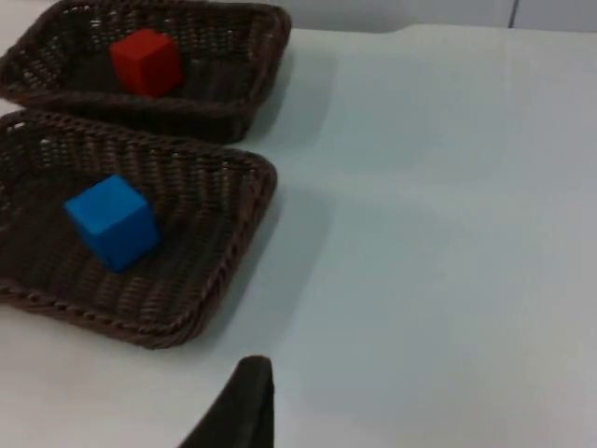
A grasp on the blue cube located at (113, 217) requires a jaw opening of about 65 millimeters.
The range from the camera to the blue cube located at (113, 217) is 452 millimeters.
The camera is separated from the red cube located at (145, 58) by 589 millimeters.
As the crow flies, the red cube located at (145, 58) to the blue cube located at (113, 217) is 218 millimeters.
